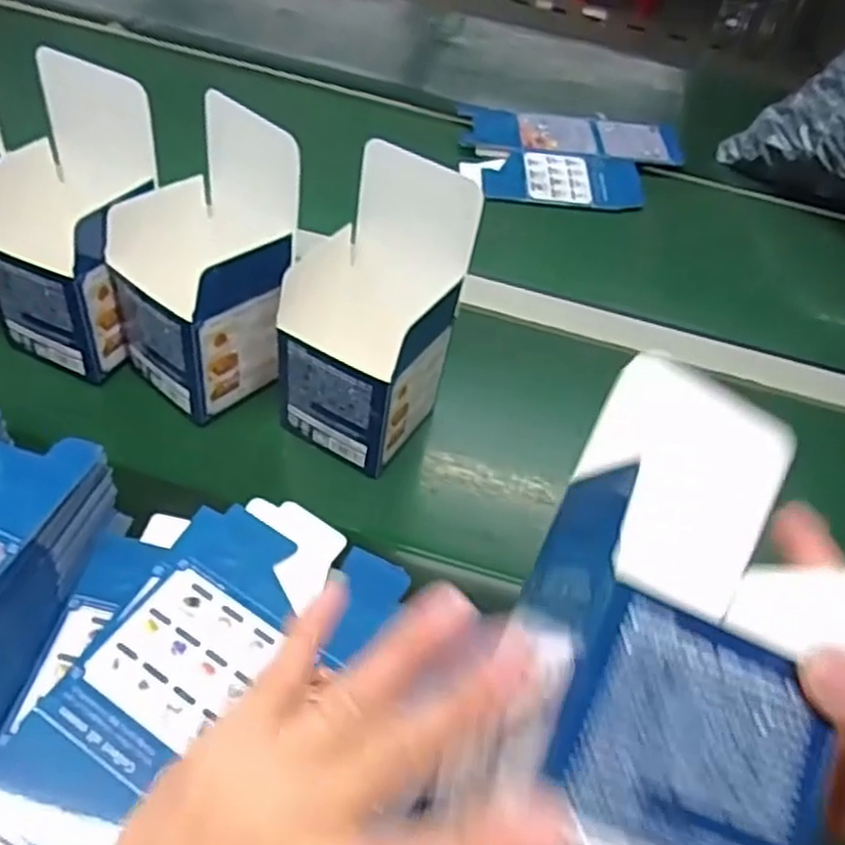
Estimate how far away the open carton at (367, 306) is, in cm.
47.8
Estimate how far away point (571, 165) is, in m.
0.787
